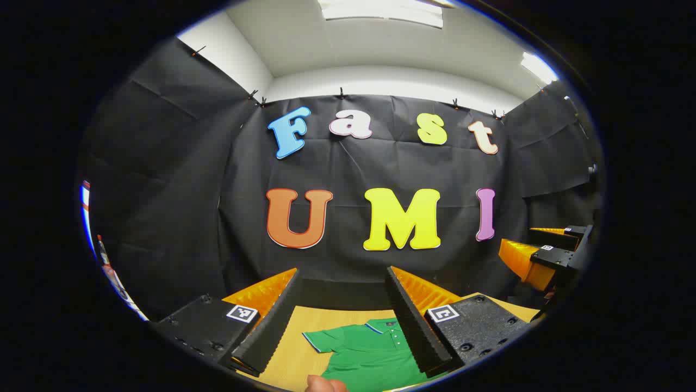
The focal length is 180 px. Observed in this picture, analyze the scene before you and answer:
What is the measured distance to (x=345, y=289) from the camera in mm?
591

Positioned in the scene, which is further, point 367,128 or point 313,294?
point 367,128

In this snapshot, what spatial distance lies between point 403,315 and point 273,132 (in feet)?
3.481

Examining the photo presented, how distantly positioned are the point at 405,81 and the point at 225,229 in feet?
8.350

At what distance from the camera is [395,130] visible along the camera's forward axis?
86.6 centimetres

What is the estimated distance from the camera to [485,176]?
2.227 ft

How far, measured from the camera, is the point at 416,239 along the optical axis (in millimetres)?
637

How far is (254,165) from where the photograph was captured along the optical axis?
0.762 meters

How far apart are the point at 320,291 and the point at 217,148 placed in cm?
87.7

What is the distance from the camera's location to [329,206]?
70.7cm

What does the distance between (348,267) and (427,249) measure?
330 millimetres

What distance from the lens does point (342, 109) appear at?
0.948 m

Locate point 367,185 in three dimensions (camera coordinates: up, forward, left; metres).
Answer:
(0.057, 0.732, -0.089)

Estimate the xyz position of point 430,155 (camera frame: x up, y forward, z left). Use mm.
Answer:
(239, 783, -421)

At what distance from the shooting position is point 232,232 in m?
0.620

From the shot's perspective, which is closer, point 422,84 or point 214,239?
point 214,239

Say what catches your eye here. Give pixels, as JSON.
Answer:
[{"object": "wooden table", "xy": [296, 332]}, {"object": "green shirt", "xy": [370, 354]}]
